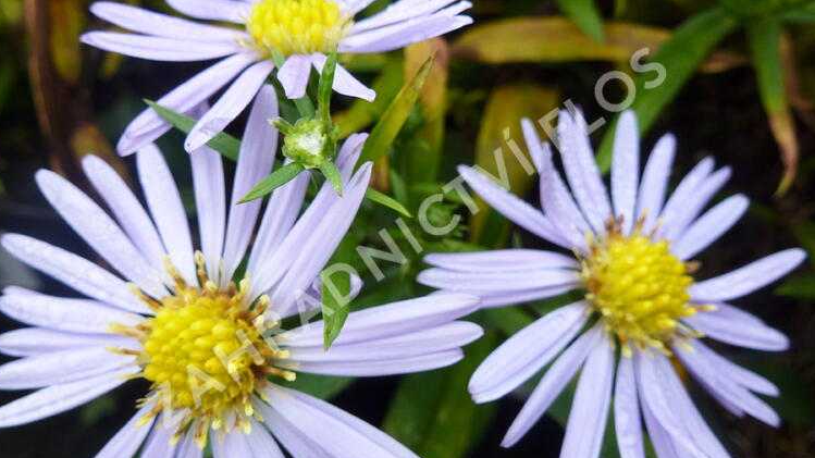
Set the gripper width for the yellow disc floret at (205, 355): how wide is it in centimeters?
Edge to edge, the yellow disc floret at (205, 355) spans 1.0 cm.
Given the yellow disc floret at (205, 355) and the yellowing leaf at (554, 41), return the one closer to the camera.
Checking the yellow disc floret at (205, 355) against the yellowing leaf at (554, 41), the one with less depth is the yellow disc floret.
